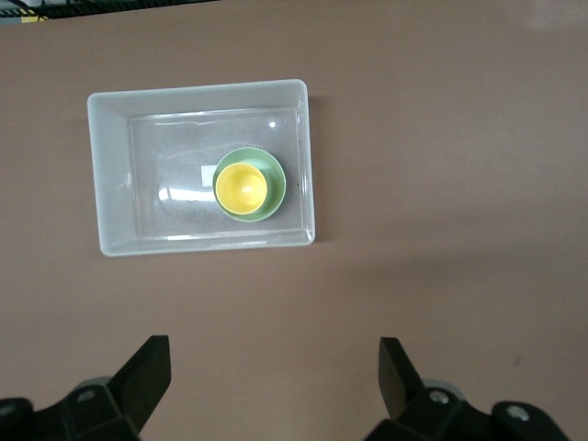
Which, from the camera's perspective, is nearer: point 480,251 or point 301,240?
point 301,240

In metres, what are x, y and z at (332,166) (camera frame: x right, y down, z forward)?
(0.061, -0.100, 0.618)

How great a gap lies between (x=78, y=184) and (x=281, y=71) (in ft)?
1.334

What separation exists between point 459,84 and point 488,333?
1.448ft

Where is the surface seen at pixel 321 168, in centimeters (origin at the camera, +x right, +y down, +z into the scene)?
(4.2, -9.7, 61.8)

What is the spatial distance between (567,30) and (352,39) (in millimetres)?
364

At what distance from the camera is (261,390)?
0.643m

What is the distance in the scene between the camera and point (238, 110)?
614mm

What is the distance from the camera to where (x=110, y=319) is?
63.7 cm

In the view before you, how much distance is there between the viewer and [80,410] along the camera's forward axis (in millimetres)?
98

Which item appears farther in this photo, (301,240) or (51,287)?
(51,287)

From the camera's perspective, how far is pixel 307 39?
605 mm

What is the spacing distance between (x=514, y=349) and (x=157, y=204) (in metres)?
0.687

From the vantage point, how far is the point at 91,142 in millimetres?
526

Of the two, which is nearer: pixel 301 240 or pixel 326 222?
pixel 301 240

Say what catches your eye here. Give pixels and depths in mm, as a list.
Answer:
- box (175,165): 620 mm
- small white label (208,175): 621 mm

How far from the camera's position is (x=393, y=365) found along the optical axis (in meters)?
0.125

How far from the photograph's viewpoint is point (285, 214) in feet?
2.050
